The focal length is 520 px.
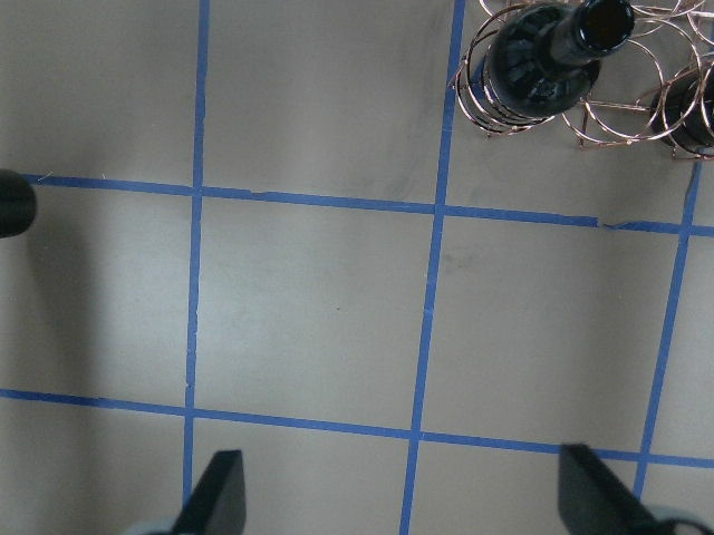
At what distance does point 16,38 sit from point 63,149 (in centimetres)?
11.7

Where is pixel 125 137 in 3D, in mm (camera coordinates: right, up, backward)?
(-240, 128, -519)

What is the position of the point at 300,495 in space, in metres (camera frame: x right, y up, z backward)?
(-0.069, -0.255, -0.567)

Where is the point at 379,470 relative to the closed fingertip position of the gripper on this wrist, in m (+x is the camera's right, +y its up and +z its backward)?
(0.007, -0.163, -0.396)

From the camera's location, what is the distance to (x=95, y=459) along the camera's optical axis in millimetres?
576

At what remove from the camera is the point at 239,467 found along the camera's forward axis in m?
0.140

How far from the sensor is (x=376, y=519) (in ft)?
1.855

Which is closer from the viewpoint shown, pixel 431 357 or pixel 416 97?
pixel 416 97

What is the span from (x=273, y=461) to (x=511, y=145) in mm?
414

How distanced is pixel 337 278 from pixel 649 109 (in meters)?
0.337

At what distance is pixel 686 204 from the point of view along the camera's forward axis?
0.493 meters

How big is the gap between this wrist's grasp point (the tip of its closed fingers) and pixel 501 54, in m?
0.279

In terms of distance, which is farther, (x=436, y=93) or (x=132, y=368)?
(x=132, y=368)

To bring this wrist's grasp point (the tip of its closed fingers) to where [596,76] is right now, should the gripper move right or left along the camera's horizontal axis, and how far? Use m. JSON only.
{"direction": "right", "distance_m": 0.139}

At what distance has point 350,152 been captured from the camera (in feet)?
1.662

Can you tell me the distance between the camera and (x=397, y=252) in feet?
1.701

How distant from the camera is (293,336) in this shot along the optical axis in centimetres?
53.9

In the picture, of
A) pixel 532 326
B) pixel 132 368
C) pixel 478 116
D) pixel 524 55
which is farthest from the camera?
pixel 132 368

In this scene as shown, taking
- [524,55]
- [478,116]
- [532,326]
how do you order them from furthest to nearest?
[532,326]
[478,116]
[524,55]

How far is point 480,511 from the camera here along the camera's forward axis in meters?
0.556

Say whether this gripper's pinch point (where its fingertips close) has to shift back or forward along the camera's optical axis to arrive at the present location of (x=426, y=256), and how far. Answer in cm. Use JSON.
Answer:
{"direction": "forward", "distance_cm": 35.8}

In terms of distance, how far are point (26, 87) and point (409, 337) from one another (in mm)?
465

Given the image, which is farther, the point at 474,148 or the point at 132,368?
the point at 132,368

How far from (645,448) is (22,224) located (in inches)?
24.79

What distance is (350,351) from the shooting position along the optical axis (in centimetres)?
53.8

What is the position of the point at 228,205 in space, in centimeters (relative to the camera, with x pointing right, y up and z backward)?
(-13.7, 5.9, -52.3)

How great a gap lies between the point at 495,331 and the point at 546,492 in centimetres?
18.6
